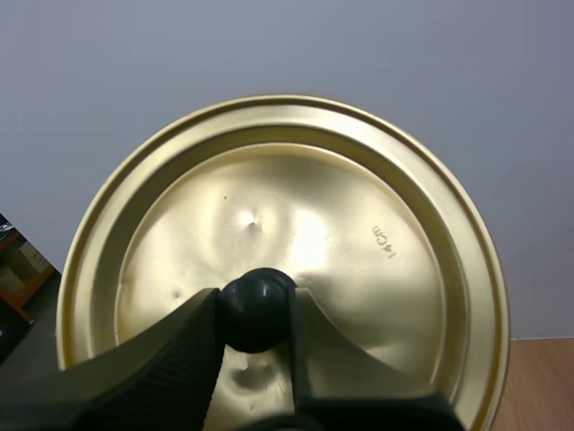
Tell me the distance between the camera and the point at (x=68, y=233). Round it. 42 centimeters
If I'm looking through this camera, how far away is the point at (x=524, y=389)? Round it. 42 centimeters
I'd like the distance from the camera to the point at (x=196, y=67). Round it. 28 centimeters
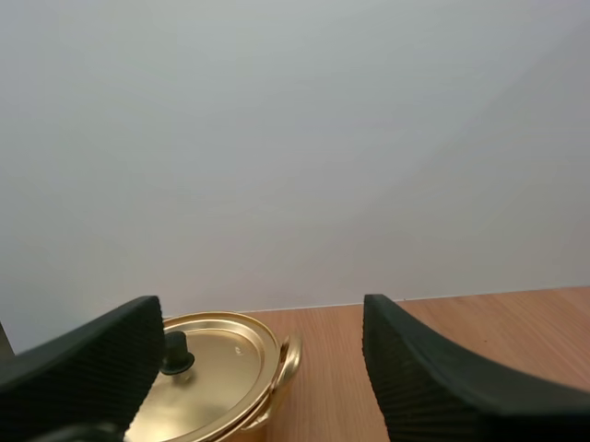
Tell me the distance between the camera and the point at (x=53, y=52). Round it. 40 centimeters
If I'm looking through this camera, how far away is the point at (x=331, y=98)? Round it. 42 centimeters
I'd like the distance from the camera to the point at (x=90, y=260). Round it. 49 centimeters
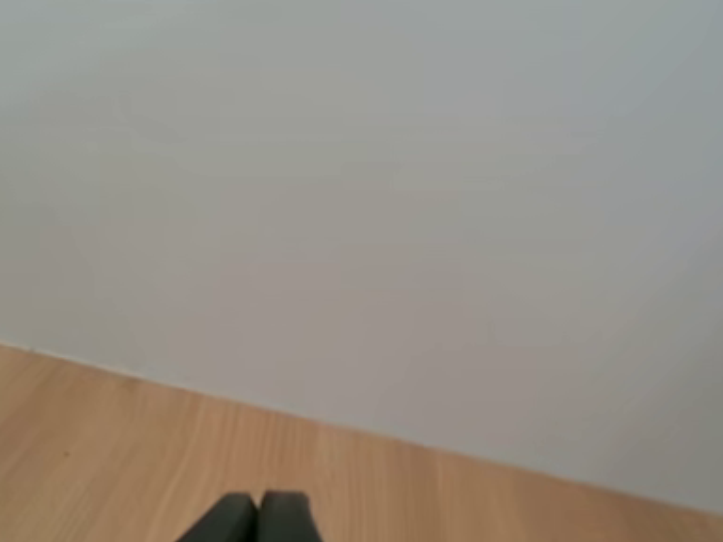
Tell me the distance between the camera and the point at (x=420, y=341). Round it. 49 centimeters
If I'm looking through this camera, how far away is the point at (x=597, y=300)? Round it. 48 centimeters
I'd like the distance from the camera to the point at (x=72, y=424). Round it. 42 centimeters
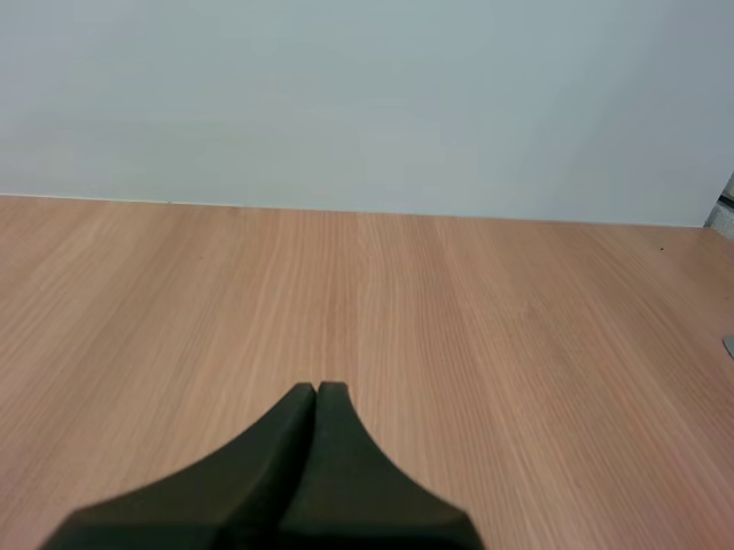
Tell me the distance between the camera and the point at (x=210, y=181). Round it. 46 centimeters
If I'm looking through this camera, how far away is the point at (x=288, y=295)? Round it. 36 centimeters
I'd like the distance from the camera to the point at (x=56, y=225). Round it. 42 centimeters
